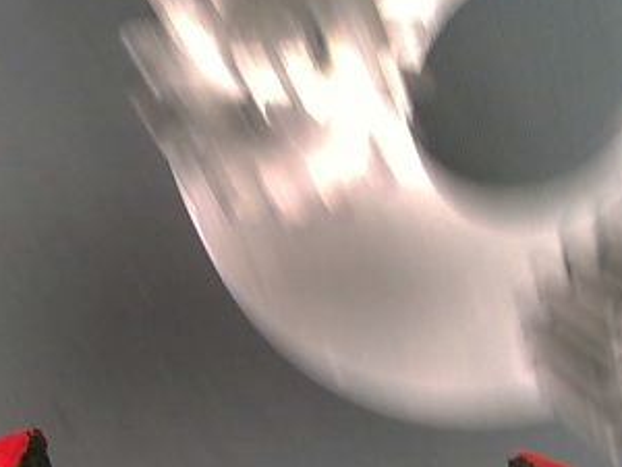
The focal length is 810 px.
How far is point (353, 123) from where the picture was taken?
14.3 cm

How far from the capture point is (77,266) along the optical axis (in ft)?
0.485

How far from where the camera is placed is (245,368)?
0.162 meters

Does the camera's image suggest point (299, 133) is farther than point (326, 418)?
No

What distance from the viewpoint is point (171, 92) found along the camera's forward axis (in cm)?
13.4

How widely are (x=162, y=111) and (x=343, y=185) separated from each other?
0.035 m

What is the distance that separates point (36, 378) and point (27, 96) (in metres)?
0.055

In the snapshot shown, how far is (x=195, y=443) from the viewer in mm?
164

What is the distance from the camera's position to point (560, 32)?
0.152m

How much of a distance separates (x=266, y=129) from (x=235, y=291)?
0.113ft

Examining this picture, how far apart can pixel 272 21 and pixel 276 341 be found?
6.3cm

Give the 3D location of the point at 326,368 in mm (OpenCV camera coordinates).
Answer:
(3, 28, 167)

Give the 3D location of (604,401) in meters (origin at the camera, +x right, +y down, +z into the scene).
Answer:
(0.050, 0.029, 0.143)

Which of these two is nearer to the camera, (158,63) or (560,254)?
(158,63)

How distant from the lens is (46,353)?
15.1cm

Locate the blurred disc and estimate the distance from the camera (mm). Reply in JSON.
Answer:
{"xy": [397, 312], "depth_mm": 159}

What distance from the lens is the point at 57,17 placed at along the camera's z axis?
13.4cm

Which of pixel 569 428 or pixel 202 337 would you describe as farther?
pixel 569 428
